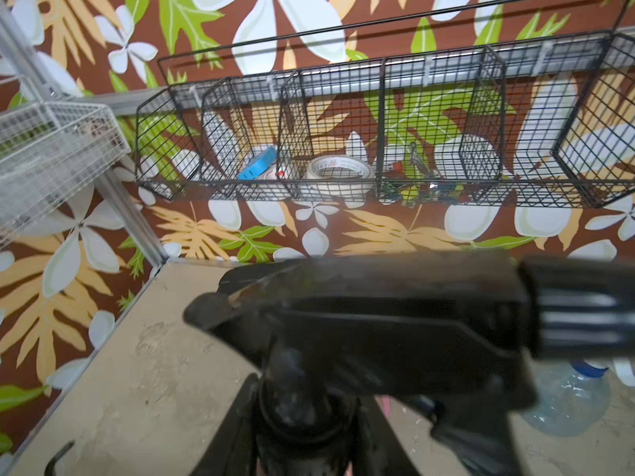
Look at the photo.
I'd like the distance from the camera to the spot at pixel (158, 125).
about 487 millimeters
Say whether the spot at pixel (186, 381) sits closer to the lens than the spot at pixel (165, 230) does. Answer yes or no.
yes
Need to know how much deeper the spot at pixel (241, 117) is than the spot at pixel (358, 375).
about 384 millimeters
